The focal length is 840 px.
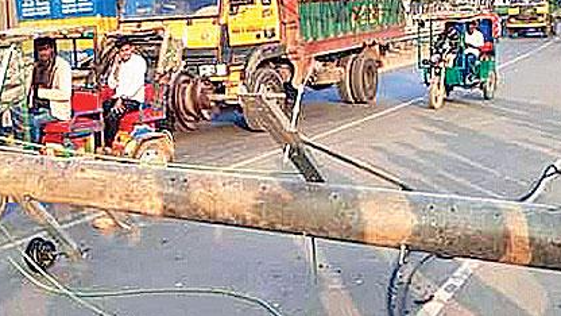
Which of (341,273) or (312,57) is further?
(312,57)

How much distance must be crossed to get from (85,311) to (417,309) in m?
2.14

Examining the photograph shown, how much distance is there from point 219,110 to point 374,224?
985 centimetres

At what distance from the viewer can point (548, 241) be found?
11.5 feet

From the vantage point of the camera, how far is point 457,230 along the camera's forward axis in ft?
11.8

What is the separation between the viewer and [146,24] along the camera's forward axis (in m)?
12.7

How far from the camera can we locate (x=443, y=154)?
36.7 ft

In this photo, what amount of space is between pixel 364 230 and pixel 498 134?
960 cm

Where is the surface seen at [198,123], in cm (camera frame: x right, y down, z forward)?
(-131, -55, 1338)

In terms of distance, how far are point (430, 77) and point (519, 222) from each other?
13.1 metres

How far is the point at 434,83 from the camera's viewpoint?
1615cm

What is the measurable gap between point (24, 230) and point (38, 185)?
10.3 ft

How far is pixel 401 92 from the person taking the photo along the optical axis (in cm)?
1977

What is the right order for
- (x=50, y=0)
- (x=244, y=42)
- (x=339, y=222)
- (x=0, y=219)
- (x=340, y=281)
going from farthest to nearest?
(x=50, y=0)
(x=244, y=42)
(x=0, y=219)
(x=340, y=281)
(x=339, y=222)

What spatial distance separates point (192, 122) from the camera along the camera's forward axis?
1234cm

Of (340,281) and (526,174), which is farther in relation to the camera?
(526,174)

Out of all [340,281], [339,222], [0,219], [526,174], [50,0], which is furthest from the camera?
[50,0]

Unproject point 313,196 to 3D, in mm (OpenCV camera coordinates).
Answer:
(149, 173, 3811)

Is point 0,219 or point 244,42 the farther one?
point 244,42

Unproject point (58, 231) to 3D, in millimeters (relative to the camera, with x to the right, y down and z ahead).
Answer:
(-1694, 561, 6359)

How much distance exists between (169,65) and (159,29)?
0.97 metres

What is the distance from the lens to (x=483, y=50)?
16794mm

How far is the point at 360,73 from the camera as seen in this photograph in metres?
17.1
